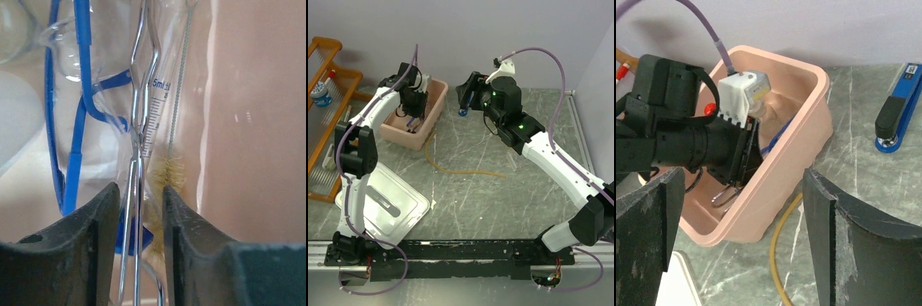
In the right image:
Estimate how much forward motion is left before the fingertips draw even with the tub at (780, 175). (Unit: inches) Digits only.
6.2

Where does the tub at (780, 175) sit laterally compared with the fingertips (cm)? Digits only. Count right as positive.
4.3

